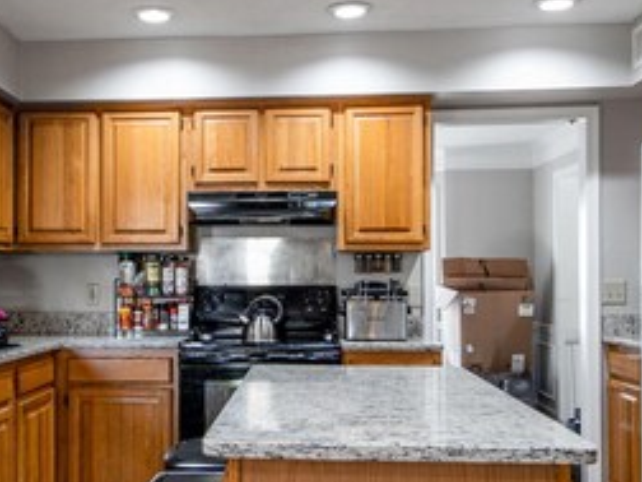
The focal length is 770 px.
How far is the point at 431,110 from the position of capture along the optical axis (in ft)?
13.6

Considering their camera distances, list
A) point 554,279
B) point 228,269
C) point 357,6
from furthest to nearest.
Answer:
1. point 554,279
2. point 228,269
3. point 357,6

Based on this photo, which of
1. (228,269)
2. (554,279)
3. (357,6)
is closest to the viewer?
(357,6)

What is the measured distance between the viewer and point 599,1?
3.58m

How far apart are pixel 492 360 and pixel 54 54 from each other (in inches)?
146

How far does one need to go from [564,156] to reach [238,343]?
3336 mm

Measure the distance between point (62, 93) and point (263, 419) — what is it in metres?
2.90

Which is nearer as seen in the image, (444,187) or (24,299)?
(24,299)

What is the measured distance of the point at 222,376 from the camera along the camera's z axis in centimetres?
355

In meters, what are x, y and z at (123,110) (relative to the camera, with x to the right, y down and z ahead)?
(-1.04, -0.68, 3.94)

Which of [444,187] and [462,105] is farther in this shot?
[444,187]

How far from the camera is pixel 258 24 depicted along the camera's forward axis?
3.71 m

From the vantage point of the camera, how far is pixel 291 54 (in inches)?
154

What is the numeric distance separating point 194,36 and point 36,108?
0.92 metres

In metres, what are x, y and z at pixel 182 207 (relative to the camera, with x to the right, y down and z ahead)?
(-0.73, -0.17, 3.91)

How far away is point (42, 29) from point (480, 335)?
3699mm

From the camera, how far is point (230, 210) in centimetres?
392

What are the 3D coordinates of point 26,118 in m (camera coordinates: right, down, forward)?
(-1.56, -0.65, 3.93)

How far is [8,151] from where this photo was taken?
3.80m

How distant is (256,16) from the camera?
3600 millimetres

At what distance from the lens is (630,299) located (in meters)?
4.16

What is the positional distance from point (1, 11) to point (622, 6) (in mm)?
2798

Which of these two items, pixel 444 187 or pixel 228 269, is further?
pixel 444 187
